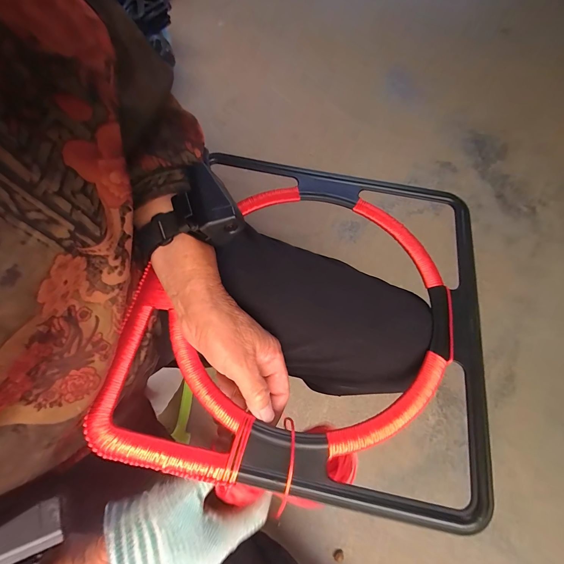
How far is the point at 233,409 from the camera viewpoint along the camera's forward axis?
250 mm

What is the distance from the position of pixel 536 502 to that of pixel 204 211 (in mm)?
880

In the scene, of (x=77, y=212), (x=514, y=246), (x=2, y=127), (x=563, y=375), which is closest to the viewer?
(x=2, y=127)

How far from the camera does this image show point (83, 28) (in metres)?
0.161

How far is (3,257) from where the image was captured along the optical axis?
0.153 metres

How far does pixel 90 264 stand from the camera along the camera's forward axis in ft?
0.656

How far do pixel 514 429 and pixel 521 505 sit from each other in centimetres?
14.6

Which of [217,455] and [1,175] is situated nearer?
[1,175]

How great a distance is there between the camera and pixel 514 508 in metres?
0.611

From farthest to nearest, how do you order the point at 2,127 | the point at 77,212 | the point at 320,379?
the point at 320,379, the point at 77,212, the point at 2,127

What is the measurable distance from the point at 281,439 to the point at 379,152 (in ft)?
5.097

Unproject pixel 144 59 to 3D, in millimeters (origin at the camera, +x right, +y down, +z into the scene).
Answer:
(-121, -195, 253)

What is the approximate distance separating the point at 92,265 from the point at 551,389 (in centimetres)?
96.7

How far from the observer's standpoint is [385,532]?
2.024ft

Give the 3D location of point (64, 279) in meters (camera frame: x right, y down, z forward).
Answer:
(-0.141, -0.002, 0.186)

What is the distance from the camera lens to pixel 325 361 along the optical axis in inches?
11.34

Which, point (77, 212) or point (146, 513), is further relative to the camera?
point (146, 513)

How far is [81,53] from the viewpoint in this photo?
16.5cm

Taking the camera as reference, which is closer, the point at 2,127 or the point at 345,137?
the point at 2,127

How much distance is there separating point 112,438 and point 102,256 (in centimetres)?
15.4

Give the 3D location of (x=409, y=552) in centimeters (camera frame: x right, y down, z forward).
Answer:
(26.9, 56.8, 60.5)

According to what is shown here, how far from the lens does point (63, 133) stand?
17.3 cm

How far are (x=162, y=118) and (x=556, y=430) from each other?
0.949m
